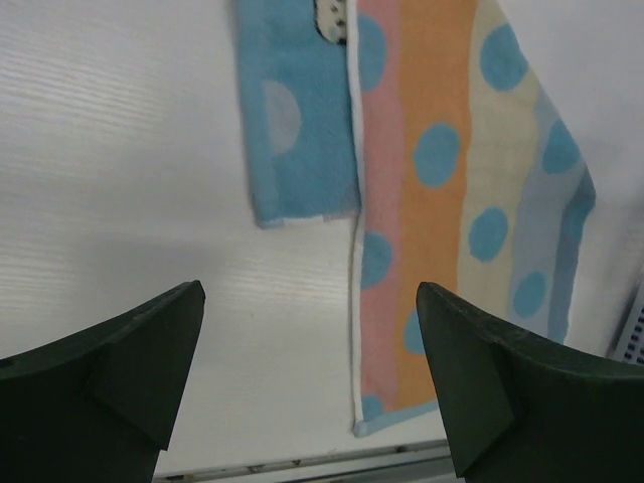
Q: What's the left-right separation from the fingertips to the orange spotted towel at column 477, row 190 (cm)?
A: 12.6 to the right
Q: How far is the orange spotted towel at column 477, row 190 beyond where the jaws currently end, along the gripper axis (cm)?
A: 14.6
